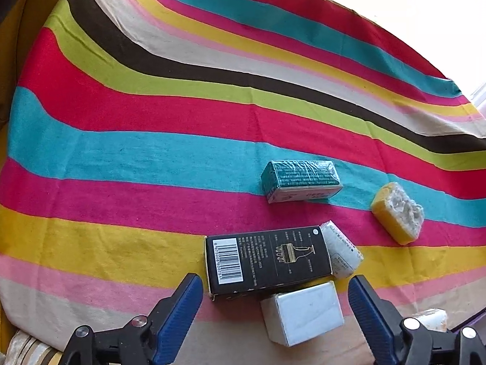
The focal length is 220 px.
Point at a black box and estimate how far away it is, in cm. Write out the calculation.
Pixel: (271, 259)
Edges: (262, 231), (271, 288)
Apparent size = sqrt((271 - 262)^2 + (288 - 231)^2) = 58 px
Physical size ≈ 3.7 cm
Distance = focal length * physical size / apparent size = 220 * 3.7 / 58 = 14.0 cm
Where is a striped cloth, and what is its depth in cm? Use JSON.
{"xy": [160, 89], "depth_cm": 22.2}
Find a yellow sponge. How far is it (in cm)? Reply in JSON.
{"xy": [394, 209], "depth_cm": 21.1}
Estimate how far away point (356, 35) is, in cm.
35.8
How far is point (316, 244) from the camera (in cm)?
15.4
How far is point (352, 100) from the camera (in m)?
0.35
